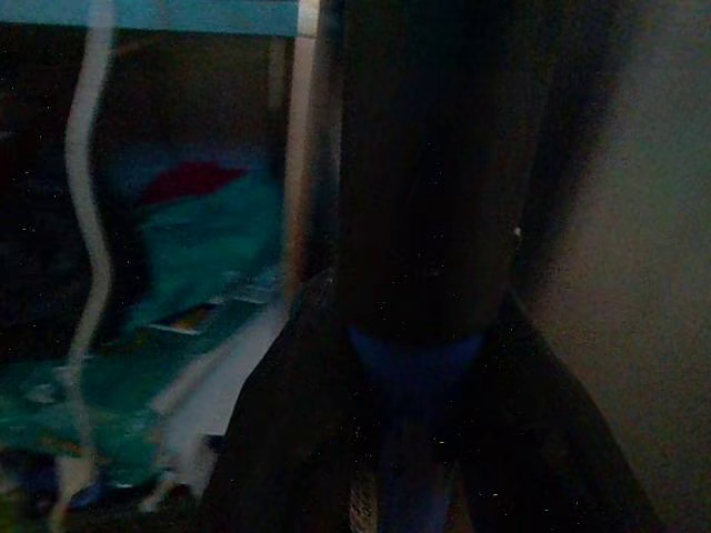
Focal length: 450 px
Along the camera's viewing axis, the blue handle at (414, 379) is 6.3 cm out.
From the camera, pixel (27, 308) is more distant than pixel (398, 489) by 30.7 cm.
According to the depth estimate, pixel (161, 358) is 43.3 cm from the camera.
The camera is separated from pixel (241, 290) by 50.4 cm.
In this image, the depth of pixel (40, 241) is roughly 37.3 cm.
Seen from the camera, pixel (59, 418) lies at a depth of 39.1 cm.
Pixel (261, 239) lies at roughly 52.1 cm from the camera.
